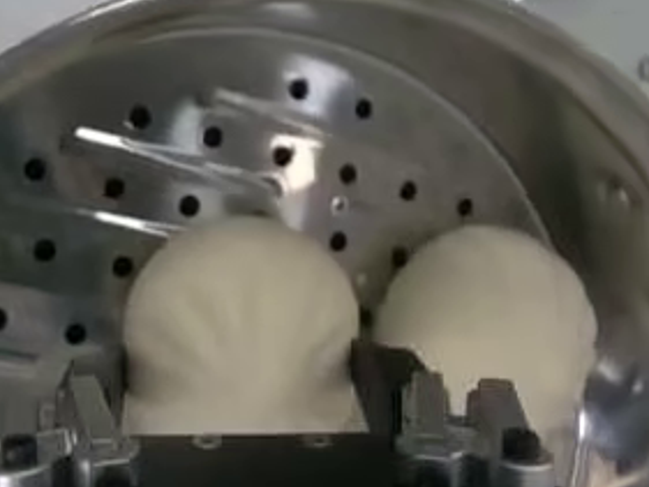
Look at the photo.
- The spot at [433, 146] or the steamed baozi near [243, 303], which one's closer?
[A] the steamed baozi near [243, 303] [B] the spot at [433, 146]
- A
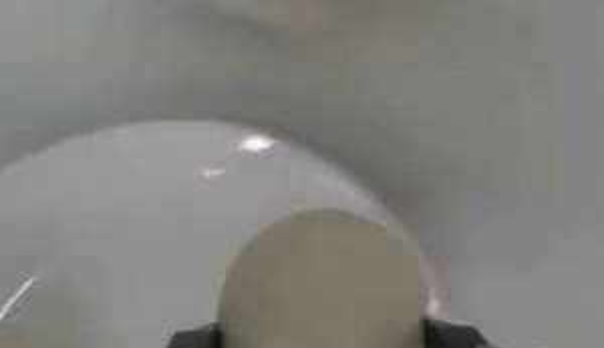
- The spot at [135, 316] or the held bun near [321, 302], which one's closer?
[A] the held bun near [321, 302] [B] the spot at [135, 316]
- A
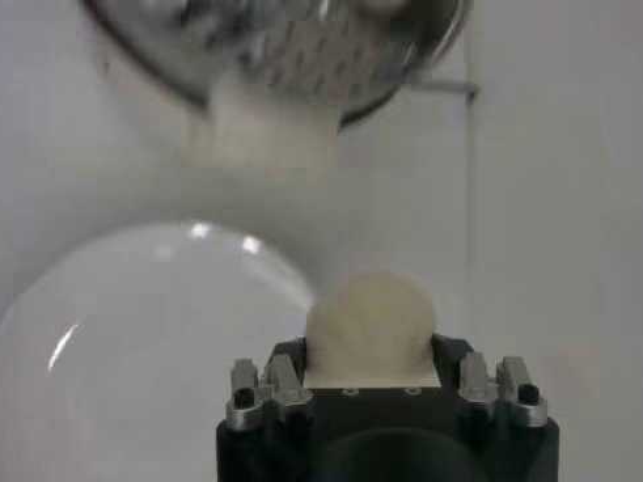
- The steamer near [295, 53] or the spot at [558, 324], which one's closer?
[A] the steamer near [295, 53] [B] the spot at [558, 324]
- A
